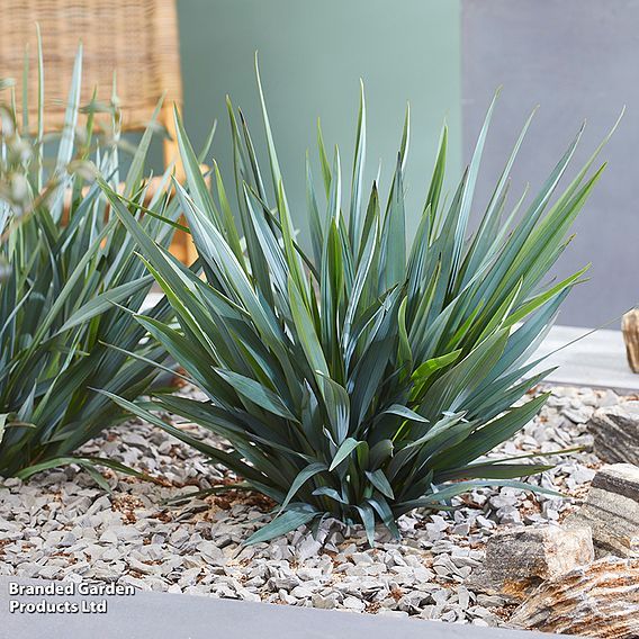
the spot at 138,482 depth (m) = 2.04
more distant: the large rock @ 531,558 or the spot at 87,505 = spot at 87,505
spatial distance the spot at 138,482 to the spot at 451,273 (m) = 0.50
range to the clump of strappy leaves @ 359,331 (m) = 1.80
range the clump of strappy leaves @ 359,331 to the large rock @ 531,558 (m) = 0.33
the spot at 451,273 depth estimate (m) = 1.87
the spot at 100,404 camera range (m) = 2.07
